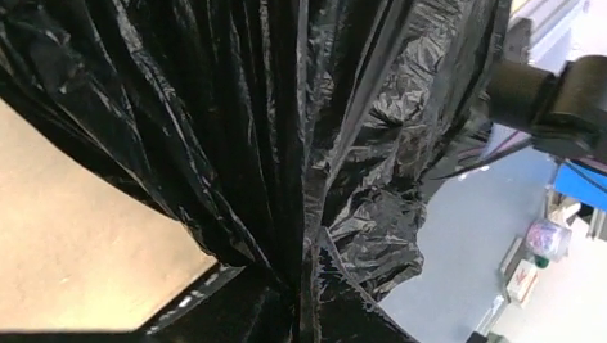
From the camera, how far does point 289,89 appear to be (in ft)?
0.346

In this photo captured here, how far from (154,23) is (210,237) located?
4.4cm

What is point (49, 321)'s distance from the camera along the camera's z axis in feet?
0.902

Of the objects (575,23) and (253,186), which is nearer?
(253,186)

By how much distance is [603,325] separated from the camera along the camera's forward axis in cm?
298.7

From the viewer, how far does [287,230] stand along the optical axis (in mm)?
111

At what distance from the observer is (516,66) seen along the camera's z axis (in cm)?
51.1

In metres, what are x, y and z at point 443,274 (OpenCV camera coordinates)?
(0.169, 0.124, 0.666)

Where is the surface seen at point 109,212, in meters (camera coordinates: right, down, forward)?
(-0.094, 0.020, 0.277)

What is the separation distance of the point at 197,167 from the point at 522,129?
1.510 feet

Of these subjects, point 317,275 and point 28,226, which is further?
point 28,226

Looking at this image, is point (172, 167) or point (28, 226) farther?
point (28, 226)

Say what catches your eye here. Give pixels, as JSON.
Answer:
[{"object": "film", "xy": [205, 50]}]

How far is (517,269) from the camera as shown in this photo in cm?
89.5

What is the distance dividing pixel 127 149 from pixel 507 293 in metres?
0.911

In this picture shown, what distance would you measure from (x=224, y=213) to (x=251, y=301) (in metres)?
0.024

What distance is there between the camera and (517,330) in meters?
2.961

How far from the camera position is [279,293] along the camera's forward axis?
0.375ft
